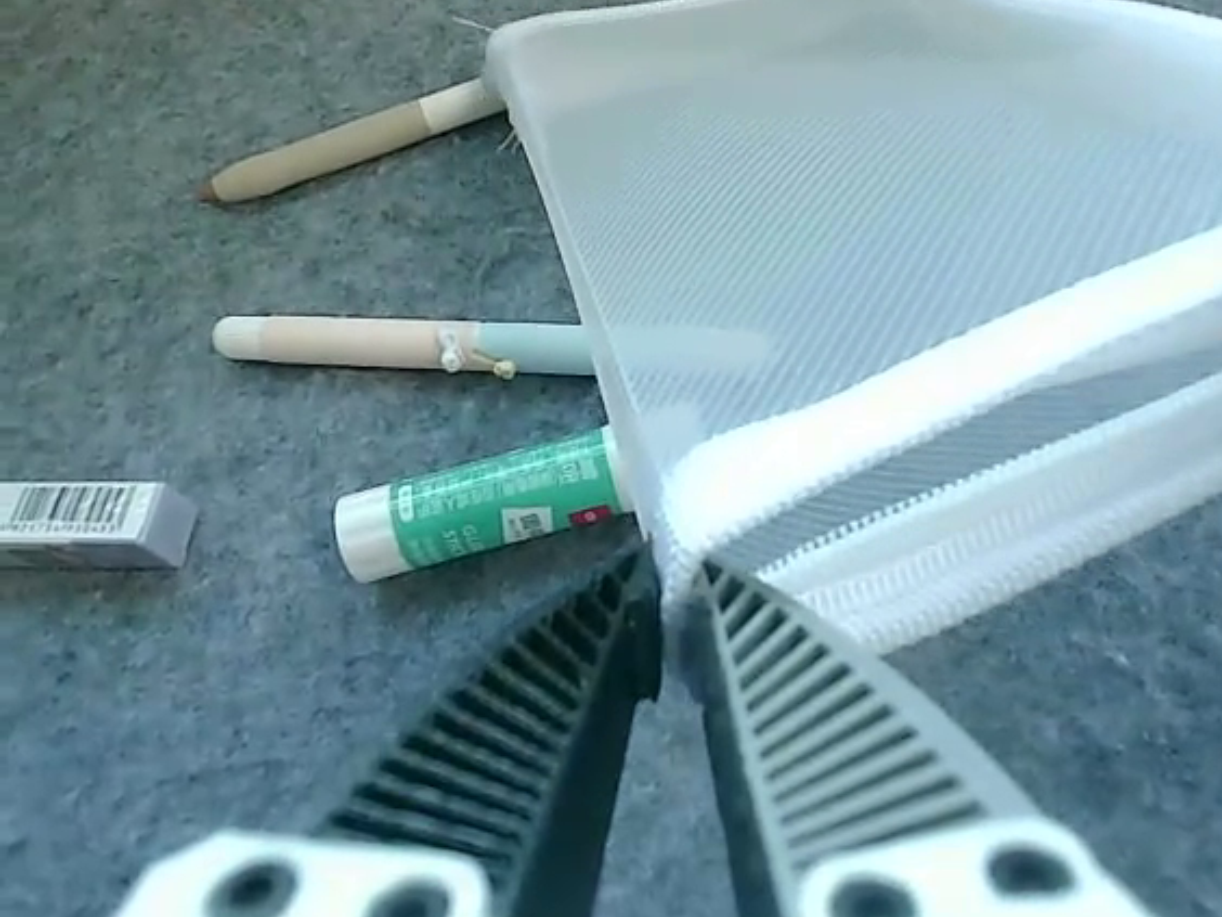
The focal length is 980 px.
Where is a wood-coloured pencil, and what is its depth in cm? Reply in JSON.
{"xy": [349, 144], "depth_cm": 26.9}
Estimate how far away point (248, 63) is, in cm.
30.4
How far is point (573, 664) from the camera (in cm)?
10.7
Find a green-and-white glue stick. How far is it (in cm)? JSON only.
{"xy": [479, 504], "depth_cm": 20.1}
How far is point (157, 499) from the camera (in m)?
0.210
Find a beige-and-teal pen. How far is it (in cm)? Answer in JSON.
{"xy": [393, 341], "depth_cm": 23.1}
